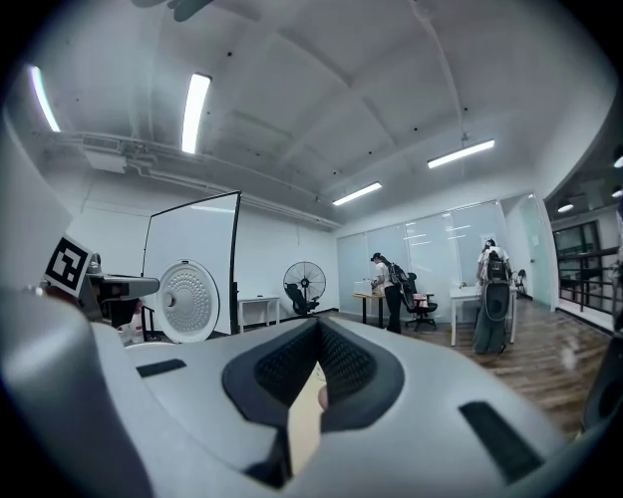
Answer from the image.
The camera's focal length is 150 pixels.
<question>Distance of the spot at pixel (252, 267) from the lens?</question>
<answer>3.23 m</answer>
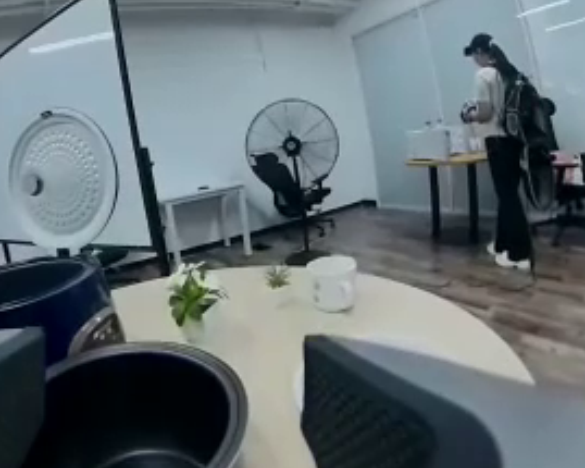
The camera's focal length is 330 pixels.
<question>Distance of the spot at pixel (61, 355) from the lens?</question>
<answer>0.32 m</answer>
